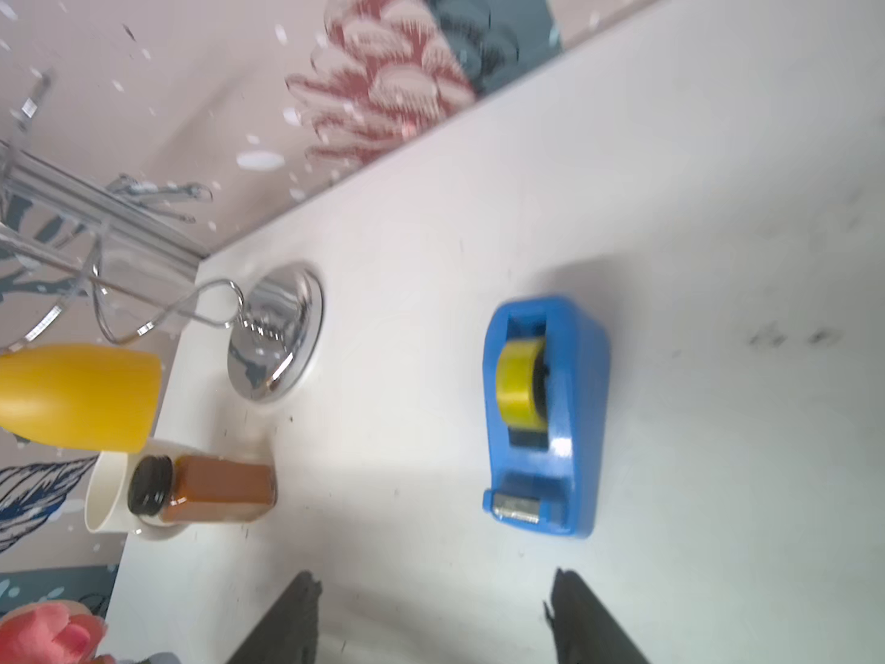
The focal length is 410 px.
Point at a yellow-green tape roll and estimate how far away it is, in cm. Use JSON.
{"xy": [521, 357], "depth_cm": 20.4}
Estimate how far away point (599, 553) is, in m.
0.21
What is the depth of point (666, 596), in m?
0.19
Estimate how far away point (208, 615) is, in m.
0.39
